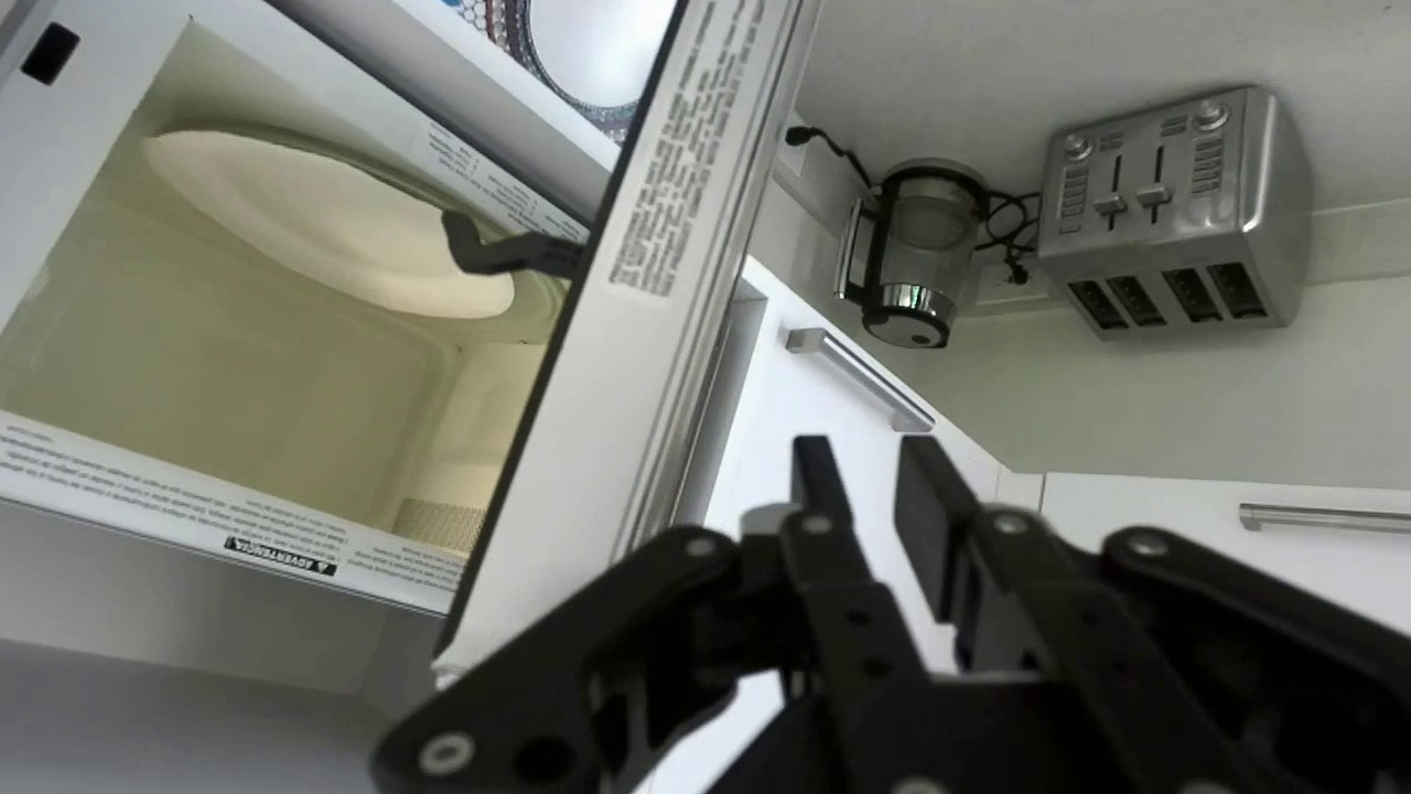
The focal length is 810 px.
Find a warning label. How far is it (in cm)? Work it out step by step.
Position in the image: (295, 560)
Edges: (225, 541), (335, 571)
Span in pixels = sqrt((335 - 225)**2 + (571 - 541)**2) = 114 px
Physical span ~ 5.3 cm
Depth = focal length * physical span / span in pixels = 810 * 5.3 / 114 = 37.7 cm
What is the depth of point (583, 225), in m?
0.549
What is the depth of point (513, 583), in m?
0.155
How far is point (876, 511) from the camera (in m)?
0.694
